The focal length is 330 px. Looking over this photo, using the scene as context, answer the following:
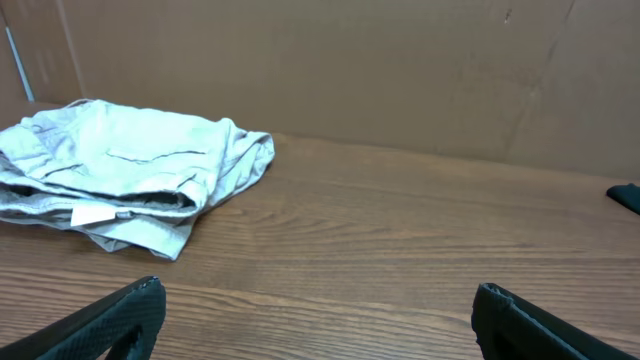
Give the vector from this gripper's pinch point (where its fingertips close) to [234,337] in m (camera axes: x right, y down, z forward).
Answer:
(-0.068, 0.091, 0.163)

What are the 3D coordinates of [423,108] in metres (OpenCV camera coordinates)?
(0.188, -0.134, 0.596)

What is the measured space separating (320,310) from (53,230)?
0.930 feet

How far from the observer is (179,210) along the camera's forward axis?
1.025 feet

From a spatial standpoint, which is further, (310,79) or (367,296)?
(310,79)

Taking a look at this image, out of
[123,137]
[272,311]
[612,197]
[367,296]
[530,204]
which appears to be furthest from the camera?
[612,197]

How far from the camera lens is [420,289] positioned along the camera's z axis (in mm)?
328

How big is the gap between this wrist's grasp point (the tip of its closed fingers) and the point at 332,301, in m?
0.220

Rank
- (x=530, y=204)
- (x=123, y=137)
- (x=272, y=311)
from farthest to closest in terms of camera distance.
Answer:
(x=530, y=204), (x=123, y=137), (x=272, y=311)

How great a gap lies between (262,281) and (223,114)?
0.389 meters

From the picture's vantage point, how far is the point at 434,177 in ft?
1.802

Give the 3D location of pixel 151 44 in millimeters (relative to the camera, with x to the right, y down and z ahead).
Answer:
(-286, -230, 542)

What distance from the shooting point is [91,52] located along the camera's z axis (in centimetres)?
55.0

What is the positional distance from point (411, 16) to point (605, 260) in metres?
0.439

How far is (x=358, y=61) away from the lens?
553 mm

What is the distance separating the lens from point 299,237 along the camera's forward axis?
0.372 meters

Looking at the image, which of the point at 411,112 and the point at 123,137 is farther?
the point at 411,112

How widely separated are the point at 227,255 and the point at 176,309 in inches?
2.88

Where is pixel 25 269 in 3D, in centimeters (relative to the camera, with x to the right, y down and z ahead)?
(-26.2, 7.8, 28.5)

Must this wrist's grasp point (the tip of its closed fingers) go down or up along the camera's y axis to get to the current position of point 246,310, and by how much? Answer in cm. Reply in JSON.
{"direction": "down", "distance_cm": 7.8}

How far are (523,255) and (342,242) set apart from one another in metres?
0.228

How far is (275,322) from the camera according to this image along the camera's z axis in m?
0.275

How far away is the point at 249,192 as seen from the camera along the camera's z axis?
0.438 metres

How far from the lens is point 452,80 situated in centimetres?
56.9

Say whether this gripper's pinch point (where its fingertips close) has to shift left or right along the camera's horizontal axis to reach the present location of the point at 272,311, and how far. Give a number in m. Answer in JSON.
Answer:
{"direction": "left", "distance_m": 0.042}

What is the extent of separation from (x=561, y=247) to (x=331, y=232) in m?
0.308

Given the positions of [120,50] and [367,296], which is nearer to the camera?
[367,296]
